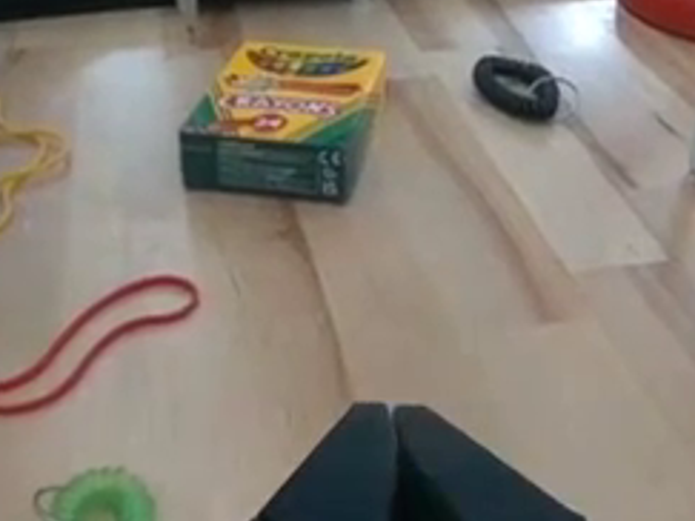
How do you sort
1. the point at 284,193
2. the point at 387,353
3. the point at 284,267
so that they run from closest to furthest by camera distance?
the point at 387,353
the point at 284,267
the point at 284,193

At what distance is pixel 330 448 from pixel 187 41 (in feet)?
1.548

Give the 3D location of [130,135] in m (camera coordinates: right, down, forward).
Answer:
(-0.104, -0.059, 0.440)

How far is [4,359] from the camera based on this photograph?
0.312 m

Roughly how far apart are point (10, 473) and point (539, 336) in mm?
179

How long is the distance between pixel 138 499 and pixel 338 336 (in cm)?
9.4

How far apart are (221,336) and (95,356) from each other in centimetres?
4.3

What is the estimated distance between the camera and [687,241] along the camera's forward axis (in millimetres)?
370

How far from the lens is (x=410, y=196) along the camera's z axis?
398 mm

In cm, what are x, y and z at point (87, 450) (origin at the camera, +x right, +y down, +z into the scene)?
(-8.0, 5.8, 28.0)

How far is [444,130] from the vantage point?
445mm

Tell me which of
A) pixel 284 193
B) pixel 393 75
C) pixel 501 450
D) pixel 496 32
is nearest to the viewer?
pixel 501 450

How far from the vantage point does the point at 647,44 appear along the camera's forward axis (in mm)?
526

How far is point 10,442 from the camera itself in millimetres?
282

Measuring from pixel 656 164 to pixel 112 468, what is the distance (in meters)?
0.276

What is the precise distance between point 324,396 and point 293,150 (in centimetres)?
12.2

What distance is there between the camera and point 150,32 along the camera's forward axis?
1.770 ft

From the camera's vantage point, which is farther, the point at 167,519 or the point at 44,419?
the point at 44,419

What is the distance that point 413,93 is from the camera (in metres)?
0.476

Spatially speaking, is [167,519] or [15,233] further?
[15,233]

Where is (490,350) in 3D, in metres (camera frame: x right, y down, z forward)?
(0.048, 0.031, 0.318)

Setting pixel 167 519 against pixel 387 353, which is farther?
pixel 387 353

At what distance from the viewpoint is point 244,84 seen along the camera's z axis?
1.389 ft
